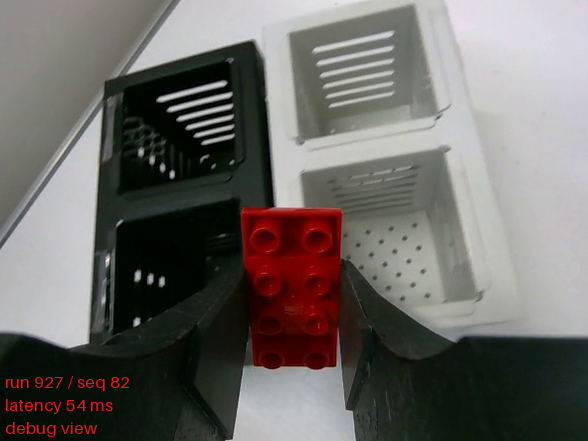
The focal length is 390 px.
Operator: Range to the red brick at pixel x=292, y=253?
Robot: 13.4 cm
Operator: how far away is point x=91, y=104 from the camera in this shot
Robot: 45.2 cm
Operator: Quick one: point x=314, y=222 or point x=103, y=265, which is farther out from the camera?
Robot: Point x=103, y=265
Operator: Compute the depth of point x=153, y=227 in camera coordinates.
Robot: 23.1 cm
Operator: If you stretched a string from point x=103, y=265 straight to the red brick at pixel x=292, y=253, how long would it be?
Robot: 13.6 cm
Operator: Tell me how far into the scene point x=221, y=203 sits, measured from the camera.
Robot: 21.4 cm
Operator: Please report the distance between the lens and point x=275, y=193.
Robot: 20.7 cm
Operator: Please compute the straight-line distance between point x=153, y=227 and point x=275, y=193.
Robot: 7.8 cm
